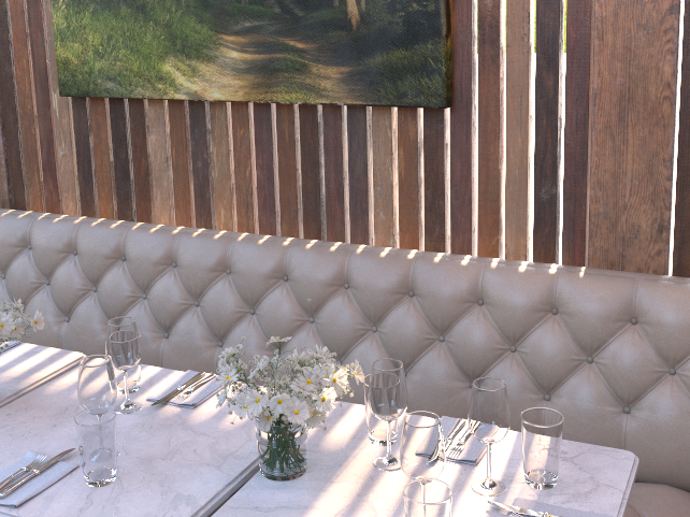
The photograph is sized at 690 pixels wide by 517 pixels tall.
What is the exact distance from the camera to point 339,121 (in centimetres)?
336

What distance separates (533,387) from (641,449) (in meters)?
0.36

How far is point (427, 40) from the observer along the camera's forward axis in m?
3.06

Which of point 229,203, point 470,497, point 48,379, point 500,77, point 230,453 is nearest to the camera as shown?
point 470,497

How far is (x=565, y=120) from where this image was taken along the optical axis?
3017mm

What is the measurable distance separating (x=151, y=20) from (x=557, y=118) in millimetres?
1548

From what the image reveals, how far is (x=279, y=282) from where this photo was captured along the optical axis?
341 centimetres

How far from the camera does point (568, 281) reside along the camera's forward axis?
9.77 feet

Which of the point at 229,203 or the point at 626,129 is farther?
the point at 229,203

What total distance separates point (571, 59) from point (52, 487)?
1942 mm

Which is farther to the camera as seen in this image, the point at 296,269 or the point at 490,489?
the point at 296,269

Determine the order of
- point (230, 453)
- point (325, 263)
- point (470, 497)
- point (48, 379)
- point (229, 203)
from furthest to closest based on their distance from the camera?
point (229, 203) > point (325, 263) > point (48, 379) > point (230, 453) > point (470, 497)

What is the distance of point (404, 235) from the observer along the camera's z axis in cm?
337

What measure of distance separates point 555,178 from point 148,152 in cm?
163

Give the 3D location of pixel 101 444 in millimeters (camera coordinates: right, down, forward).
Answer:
(-538, 409, 2138)

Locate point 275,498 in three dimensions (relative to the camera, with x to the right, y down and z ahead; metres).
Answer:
(-0.15, 0.52, 2.11)

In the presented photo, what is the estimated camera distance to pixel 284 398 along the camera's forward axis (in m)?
2.01

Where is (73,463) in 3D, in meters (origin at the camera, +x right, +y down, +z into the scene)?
(-0.64, 0.48, 2.27)

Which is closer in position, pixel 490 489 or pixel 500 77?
pixel 490 489

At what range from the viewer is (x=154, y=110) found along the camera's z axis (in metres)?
3.69

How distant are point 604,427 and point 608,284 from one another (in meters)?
0.43

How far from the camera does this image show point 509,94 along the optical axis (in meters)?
3.07

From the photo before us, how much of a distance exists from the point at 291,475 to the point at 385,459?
8.7 inches
